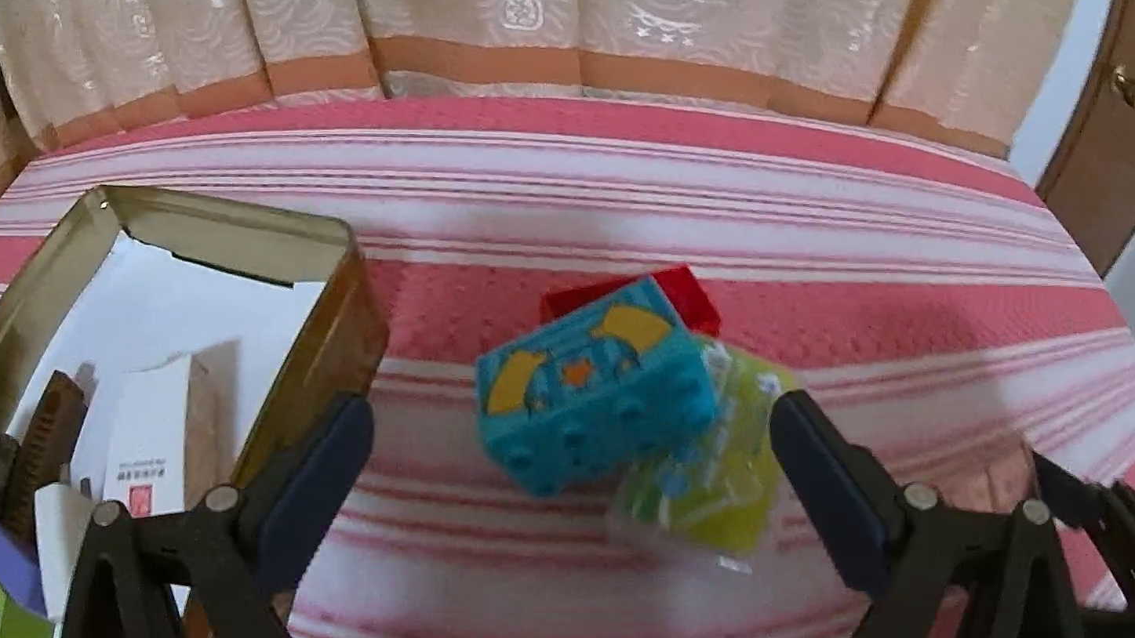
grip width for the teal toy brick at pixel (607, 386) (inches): 2.4
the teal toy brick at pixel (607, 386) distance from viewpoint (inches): 4.7
